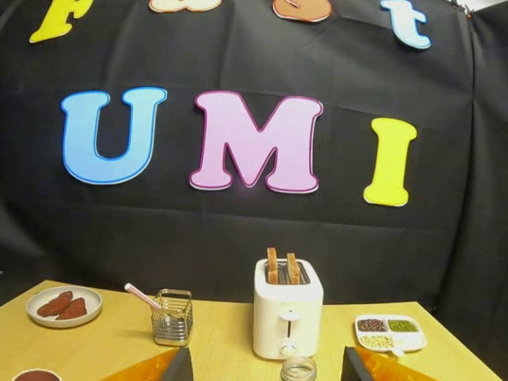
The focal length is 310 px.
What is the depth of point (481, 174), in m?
0.869
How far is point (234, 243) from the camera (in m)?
0.834
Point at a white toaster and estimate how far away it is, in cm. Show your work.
Pixel: (285, 301)
Opposite edges: (254, 308), (320, 310)
Span in the image = sqrt((320 - 254)^2 + (310 - 308)^2) = 66 px
Real span: about 11.7 cm
Distance = focal length * real span / span in the image = 310 * 11.7 / 66 = 55.0 cm
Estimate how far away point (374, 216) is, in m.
0.883
